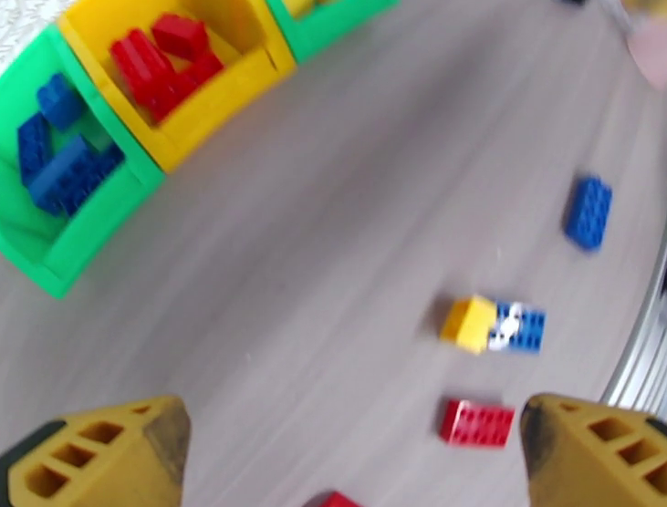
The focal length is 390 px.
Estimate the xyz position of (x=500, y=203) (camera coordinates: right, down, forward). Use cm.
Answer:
(13.1, -3.8, 27.7)

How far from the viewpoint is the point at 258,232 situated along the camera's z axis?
25.8 cm

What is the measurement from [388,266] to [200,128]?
15.8 cm

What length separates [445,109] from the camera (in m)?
0.287

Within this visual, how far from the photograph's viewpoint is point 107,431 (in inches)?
2.83

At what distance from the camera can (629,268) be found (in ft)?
0.924

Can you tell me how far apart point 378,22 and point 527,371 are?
32.6 centimetres

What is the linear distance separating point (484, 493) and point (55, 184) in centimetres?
40.5

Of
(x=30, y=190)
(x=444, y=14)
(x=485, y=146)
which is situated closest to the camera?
(x=30, y=190)

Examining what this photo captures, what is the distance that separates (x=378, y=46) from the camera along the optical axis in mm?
292

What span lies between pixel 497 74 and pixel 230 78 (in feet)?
0.783

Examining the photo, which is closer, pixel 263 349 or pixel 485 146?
pixel 263 349

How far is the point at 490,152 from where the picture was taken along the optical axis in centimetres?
28.4

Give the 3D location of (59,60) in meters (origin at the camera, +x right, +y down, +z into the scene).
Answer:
(-0.235, -0.159, 0.219)

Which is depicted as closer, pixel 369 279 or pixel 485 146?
pixel 369 279

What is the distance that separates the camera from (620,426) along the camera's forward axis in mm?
62

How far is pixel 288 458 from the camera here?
0.766 feet

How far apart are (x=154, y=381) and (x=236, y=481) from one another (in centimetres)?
9.1

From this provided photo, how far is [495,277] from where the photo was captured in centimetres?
26.7

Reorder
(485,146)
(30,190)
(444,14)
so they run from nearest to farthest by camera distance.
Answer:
(30,190), (485,146), (444,14)

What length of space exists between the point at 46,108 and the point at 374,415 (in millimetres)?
344

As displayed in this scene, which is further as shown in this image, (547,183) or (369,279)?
(547,183)

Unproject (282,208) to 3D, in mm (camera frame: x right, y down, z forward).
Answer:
(-35, -31, 262)
